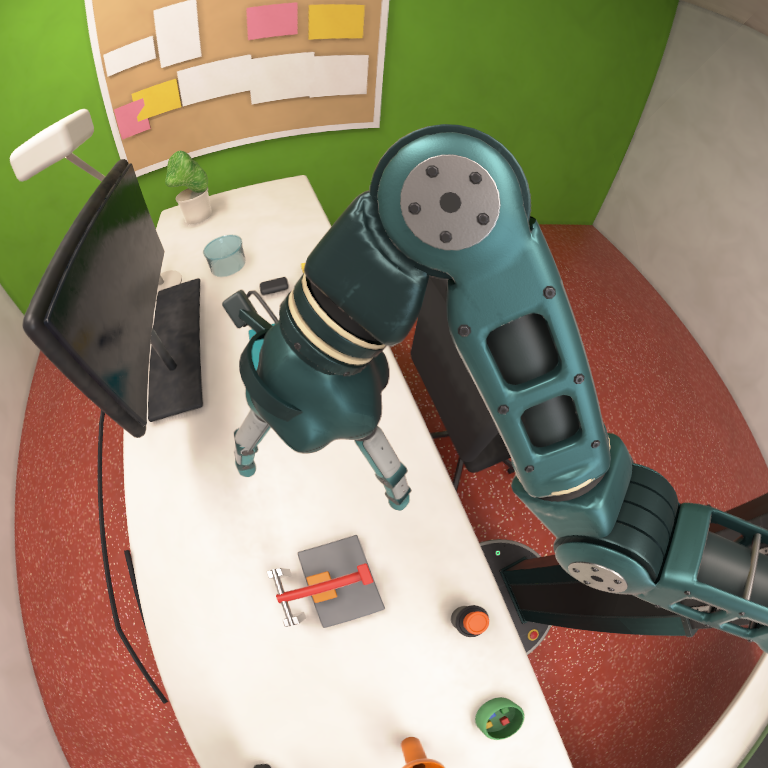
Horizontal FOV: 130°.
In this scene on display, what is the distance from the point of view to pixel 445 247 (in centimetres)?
12.1

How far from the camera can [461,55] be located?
1391 mm

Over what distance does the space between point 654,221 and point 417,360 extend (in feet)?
10.714

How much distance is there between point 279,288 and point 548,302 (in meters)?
1.066

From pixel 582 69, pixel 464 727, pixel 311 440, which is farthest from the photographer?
pixel 582 69

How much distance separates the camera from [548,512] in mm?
196

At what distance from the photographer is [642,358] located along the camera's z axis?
2.097 m

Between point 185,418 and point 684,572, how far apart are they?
101.0cm

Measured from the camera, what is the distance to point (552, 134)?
80.76 inches

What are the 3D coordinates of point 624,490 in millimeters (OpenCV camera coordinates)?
(164, 73, 184)

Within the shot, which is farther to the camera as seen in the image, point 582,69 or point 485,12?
point 582,69

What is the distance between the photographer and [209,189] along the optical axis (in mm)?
1696

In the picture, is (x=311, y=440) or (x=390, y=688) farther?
(x=390, y=688)

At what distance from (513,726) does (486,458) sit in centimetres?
80.9

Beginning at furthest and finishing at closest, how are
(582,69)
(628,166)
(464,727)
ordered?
(628,166)
(582,69)
(464,727)

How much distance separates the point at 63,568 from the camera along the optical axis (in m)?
1.054

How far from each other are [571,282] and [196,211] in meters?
2.727

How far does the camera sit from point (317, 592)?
53.8 centimetres

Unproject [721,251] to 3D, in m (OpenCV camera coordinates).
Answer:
(2.998, -1.177, 1.774)

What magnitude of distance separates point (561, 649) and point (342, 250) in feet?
6.041

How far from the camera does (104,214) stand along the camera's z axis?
0.462 meters

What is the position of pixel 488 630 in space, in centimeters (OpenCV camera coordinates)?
(23.4, 55.1, 59.5)
